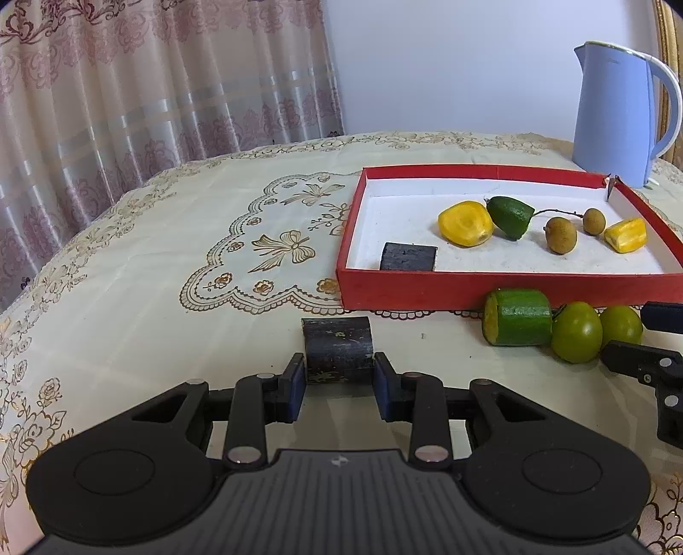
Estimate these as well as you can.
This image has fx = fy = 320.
Q: If you walked around to the far side and faced the camera, would the green fruit wedge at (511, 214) be on your left or right relative to the dark block at (397, 255)?
A: Left
Q: Would pushing the dark block at (397, 255) toward the green fruit wedge send it rightward in this image?
A: Yes
Q: To shove the yellow fruit at (465, 224) toward the middle of the image, which side of it do you press on, right or left?
A: Right
Q: If you kept only the pixel columns with index above width / 2, would the yellow fruit at (465, 224) still be visible?
A: Yes
